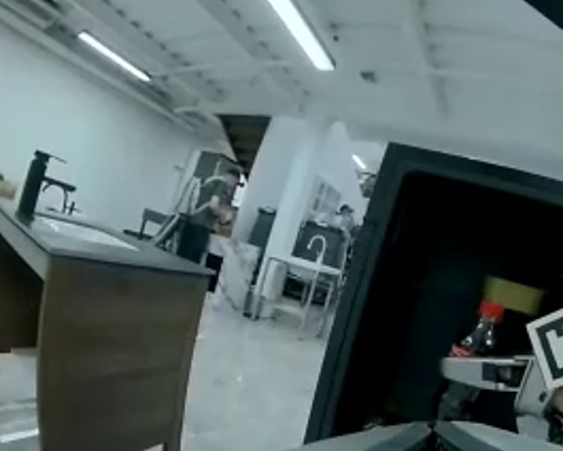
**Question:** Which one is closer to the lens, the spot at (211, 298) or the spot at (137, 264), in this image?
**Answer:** spot at (137, 264)

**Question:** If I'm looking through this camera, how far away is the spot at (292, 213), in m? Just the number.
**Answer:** 4.26

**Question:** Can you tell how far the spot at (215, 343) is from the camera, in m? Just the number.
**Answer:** 2.77

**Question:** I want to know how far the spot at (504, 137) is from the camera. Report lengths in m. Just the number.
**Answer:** 3.03

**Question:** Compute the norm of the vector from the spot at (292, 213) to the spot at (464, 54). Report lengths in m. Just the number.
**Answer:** 2.72

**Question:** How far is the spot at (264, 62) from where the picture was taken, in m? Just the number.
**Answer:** 3.81

